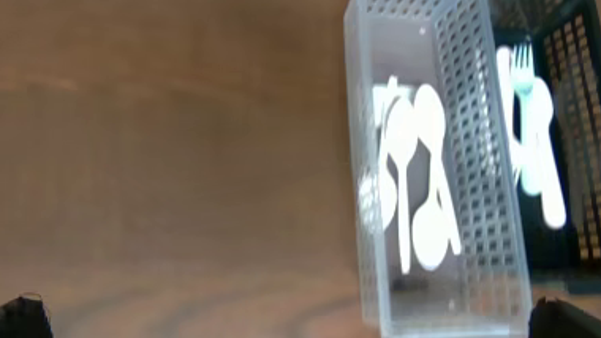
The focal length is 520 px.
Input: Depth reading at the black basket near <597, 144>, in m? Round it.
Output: 0.51 m.
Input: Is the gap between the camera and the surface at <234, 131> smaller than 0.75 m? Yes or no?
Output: Yes.
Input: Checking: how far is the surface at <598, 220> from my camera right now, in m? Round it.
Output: 0.50 m.
